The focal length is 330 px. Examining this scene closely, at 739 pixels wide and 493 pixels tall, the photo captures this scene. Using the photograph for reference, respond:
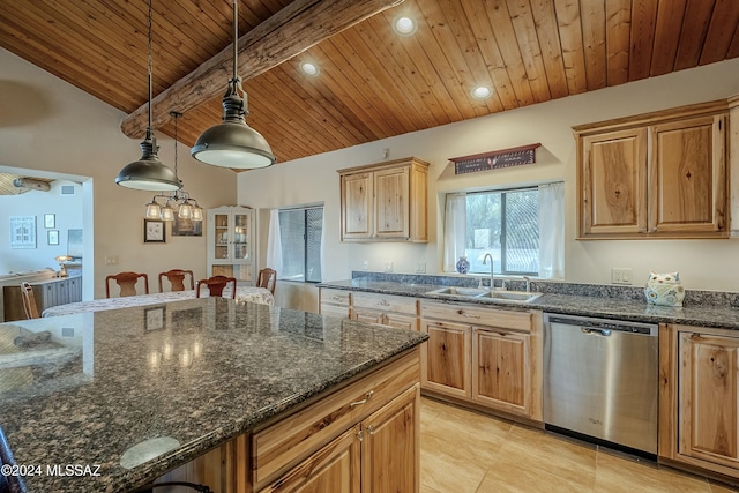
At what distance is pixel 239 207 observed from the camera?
5.45 m

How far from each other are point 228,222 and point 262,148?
14.2ft

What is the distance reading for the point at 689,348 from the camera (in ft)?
6.27

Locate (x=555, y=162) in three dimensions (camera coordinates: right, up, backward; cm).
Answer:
(166, 75, -290)

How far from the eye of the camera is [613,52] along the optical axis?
2387 mm

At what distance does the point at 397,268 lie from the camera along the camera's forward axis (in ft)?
12.7

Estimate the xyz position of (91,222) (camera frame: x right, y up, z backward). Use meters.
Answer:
(-3.69, 0.32, -4.34)

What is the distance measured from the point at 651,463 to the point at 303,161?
470cm

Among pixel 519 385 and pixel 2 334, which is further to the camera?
pixel 519 385

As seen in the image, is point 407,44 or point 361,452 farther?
point 407,44

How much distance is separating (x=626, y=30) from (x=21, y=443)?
3493mm

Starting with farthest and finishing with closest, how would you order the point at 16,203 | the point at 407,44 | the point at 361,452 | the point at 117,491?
the point at 16,203, the point at 407,44, the point at 361,452, the point at 117,491

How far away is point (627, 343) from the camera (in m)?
2.09

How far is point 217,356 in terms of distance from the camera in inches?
50.2

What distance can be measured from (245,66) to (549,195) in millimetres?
3022

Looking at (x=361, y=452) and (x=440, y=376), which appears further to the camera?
(x=440, y=376)

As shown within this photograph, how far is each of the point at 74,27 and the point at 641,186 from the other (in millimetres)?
5233

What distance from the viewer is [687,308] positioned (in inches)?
86.6

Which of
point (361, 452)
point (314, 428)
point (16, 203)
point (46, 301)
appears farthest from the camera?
point (16, 203)

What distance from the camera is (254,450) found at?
33.9 inches

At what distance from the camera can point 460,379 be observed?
275cm

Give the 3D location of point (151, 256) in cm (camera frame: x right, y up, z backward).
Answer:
(-326, -16, -490)

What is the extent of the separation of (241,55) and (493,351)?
334cm
